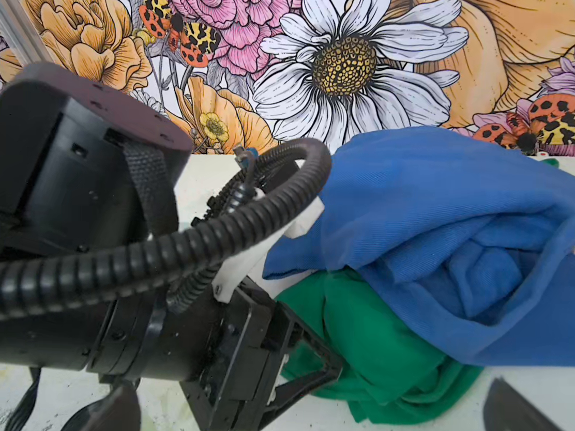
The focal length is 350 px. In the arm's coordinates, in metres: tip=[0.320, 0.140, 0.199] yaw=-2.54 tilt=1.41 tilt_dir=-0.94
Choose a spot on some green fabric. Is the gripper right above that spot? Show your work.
Green fabric: pixel (401, 383)
Spot straight below the gripper: below the picture
Gap right in the picture ≈ 0.035 m
Gap up in the picture ≈ 0.079 m
Picture right, in the arm's axes = (cos(yaw), sin(yaw)) = (cos(-2.54), sin(-2.54)) = (-0.824, -0.566)
Picture up, in the arm's axes = (-sin(yaw), cos(yaw)) = (0.566, -0.824)
Move = gap right * picture right + gap up * picture up = 0.035 * (-0.824, -0.566) + 0.079 * (0.566, -0.824) = (0.016, -0.085) m
Target = tip + move = (0.320, 0.140) + (0.016, -0.085) = (0.336, 0.055) m
Length of the move = sqrt(0.016^2 + (-0.085)^2) = 0.086 m
Lined up (within 0.02 m)? 0.086 >= 0.02, so no
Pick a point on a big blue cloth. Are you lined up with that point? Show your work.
Big blue cloth: pixel (456, 224)
Spot straight below the gripper: below the picture
Gap right in the picture ≈ 0.096 m
Gap up in the picture ≈ 0.155 m
Picture right, in the arm's axes = (cos(yaw), sin(yaw)) = (cos(-2.54), sin(-2.54)) = (-0.824, -0.566)
Picture up, in the arm's axes = (-sin(yaw), cos(yaw)) = (0.566, -0.824)
Move = gap right * picture right + gap up * picture up = 0.096 * (-0.824, -0.566) + 0.155 * (0.566, -0.824) = (0.009, -0.182) m
Target = tip + move = (0.320, 0.140) + (0.009, -0.182) = (0.329, -0.042) m
Length of the move = sqrt(0.009^2 + (-0.182)^2) = 0.182 m
Lined up (within 0.02 m)? 0.182 >= 0.02, so no
